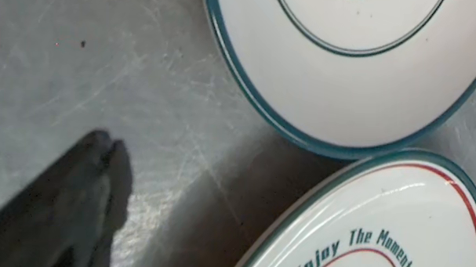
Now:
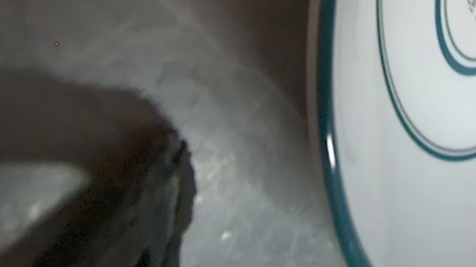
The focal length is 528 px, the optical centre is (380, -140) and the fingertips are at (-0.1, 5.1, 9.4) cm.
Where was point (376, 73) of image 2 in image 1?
out of view
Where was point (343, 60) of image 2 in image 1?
out of view
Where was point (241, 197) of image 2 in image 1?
[175, 37]
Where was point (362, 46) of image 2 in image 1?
out of view
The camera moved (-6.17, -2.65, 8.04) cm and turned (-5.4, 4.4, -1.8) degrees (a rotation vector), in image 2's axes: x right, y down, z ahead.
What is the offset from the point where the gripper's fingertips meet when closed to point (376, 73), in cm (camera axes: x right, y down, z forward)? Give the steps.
Match in image 1: out of view, so can't triangulate
Estimated depth ≈ 12.4 cm
Right of the camera ≈ -0.1 cm
Down from the camera ≈ 4.7 cm
Offset = (right, down, depth) − fingertips = (-0.1, 4.7, 12.4) − (-0.1, 5.1, 9.4) = (0.0, -0.4, 3.0) cm
Between the fingers? no
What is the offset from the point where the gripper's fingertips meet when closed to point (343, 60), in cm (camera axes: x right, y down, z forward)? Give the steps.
Match in image 1: out of view, so can't triangulate
Estimated depth ≈ 9.6 cm
Right of the camera ≈ -0.7 cm
Down from the camera ≈ 3.4 cm
Offset = (right, down, depth) − fingertips = (-0.7, 3.4, 9.6) − (-0.1, 5.1, 9.4) = (-0.6, -1.7, 0.2) cm
Between the fingers? maybe
